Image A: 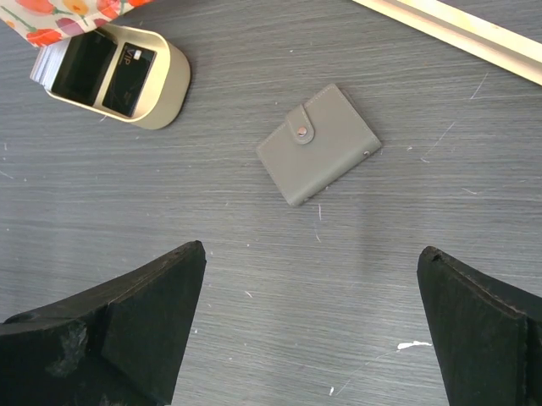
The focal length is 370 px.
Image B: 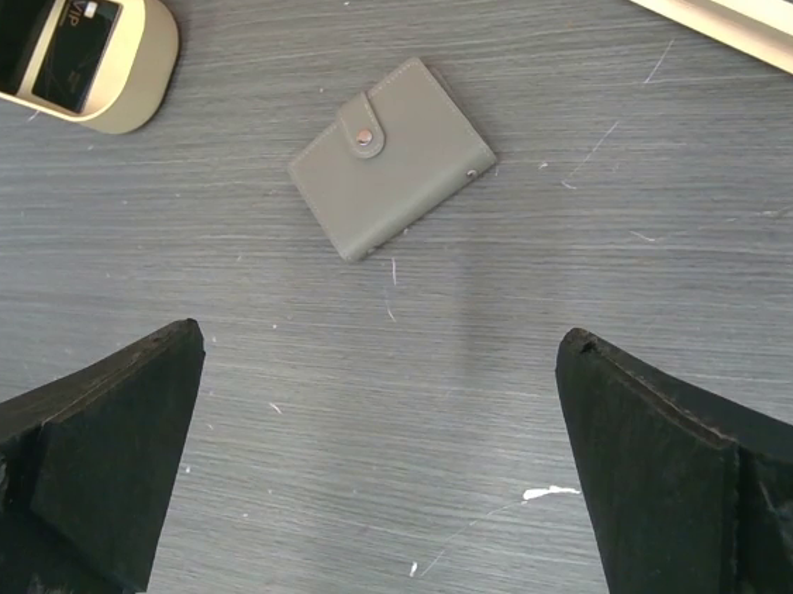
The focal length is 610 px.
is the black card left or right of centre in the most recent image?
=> left
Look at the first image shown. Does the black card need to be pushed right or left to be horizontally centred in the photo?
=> right
